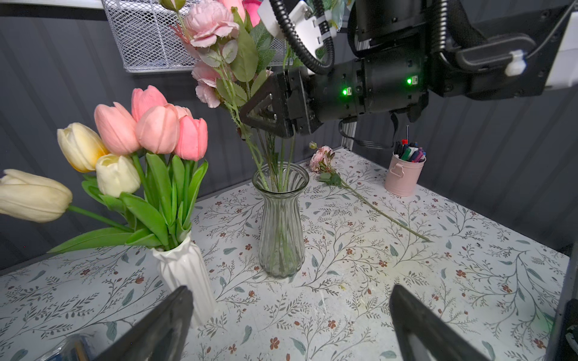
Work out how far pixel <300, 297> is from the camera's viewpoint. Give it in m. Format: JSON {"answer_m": 0.398}
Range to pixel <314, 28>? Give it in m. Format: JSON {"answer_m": 0.208}
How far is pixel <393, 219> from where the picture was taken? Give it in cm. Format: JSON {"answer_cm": 57.3}
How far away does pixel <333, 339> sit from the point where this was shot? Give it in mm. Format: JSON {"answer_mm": 342}
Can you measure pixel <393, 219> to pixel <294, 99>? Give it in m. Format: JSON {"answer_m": 0.503}
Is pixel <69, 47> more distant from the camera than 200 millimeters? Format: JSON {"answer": true}
